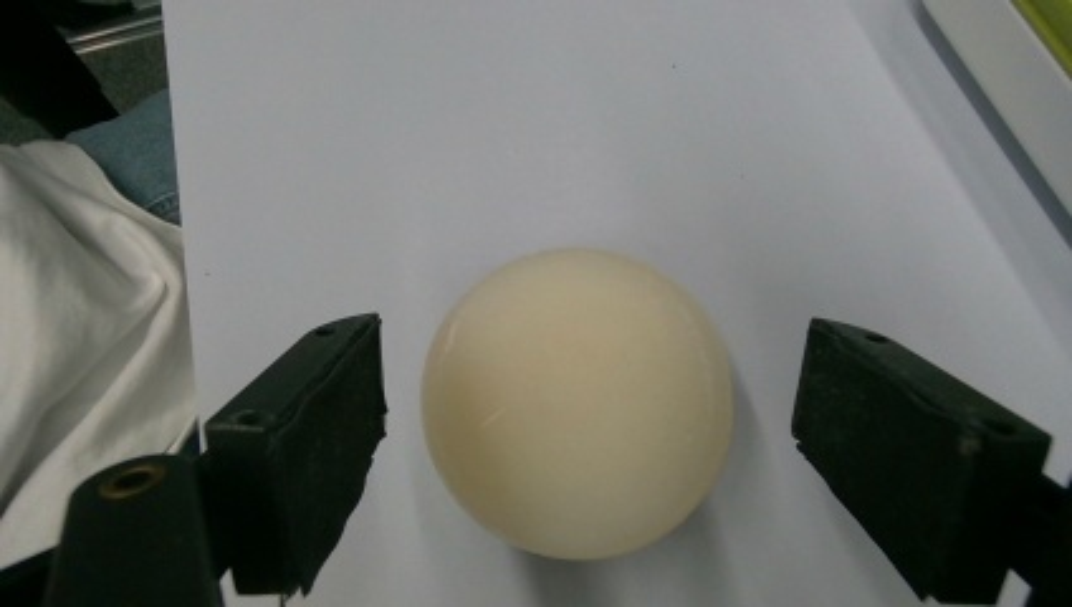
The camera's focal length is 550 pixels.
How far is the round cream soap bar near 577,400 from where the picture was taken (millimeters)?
108
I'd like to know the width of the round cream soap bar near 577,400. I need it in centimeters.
6.4
